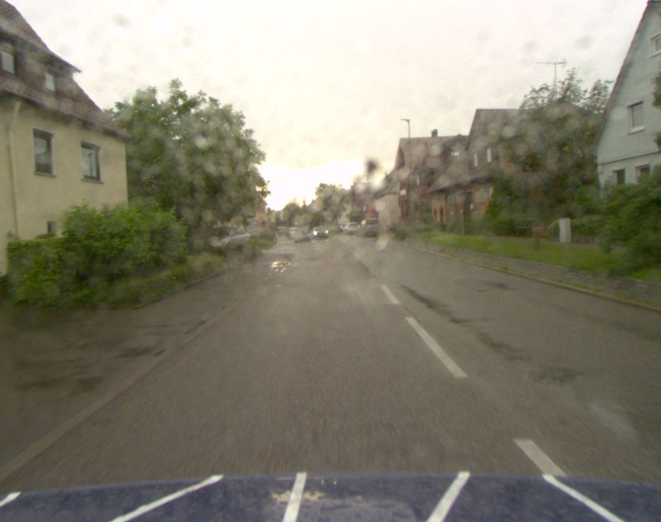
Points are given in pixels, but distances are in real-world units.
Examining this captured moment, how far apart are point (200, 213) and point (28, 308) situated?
66.5ft

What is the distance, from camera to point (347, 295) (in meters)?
11.6

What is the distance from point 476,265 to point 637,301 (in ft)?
24.7

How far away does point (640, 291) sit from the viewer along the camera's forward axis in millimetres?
8795

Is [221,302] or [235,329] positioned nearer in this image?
[235,329]

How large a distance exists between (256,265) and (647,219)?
1507 centimetres

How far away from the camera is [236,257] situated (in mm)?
24236

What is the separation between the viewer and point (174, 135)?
25494 mm

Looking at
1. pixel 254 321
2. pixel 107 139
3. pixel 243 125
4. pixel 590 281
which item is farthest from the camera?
pixel 243 125

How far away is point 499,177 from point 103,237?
27409mm

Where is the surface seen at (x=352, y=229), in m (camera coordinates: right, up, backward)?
(2.71, 4.50, -66.16)

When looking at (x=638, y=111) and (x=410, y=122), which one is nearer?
(x=638, y=111)

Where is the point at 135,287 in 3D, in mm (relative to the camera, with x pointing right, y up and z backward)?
(-4887, -637, -11716)

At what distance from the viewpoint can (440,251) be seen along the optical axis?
2131 cm

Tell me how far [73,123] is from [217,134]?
30.6ft

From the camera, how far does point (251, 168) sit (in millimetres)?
27096

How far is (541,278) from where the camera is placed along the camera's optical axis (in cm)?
1208

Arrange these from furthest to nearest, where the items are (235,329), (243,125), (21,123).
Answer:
(243,125) → (21,123) → (235,329)

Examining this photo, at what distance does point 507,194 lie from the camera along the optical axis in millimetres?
31848

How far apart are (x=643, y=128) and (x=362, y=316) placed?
1633 cm

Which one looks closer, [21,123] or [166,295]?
[166,295]

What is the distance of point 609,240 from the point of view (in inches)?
403

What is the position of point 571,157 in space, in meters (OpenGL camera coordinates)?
(13.32, 5.83, -27.46)
